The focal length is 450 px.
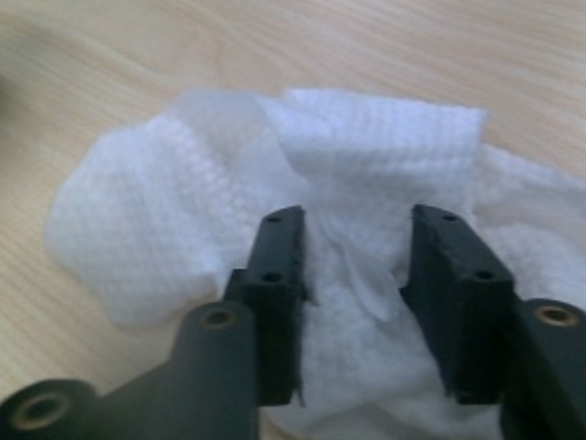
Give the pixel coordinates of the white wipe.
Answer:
[378, 165]

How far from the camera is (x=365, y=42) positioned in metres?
0.16

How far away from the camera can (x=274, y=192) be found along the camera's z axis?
0.11 meters

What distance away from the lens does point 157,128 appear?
128 millimetres

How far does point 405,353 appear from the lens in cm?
8.5

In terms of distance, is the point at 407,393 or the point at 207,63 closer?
the point at 407,393

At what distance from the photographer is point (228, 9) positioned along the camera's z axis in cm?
17.0

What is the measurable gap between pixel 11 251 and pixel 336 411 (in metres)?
0.10

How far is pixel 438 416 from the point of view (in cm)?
8.1

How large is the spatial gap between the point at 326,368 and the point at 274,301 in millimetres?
23

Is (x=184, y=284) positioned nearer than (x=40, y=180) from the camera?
Yes

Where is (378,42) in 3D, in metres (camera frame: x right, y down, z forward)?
(0.030, -0.062, 0.156)

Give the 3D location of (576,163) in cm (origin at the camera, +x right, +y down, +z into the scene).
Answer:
(8.1, -1.6, 12.5)

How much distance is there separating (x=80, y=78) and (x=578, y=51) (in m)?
0.17

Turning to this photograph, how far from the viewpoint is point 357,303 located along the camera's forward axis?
0.09 metres

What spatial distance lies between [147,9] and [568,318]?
0.568ft

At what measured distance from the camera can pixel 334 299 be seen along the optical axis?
0.09 metres

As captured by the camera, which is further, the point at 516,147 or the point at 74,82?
the point at 74,82
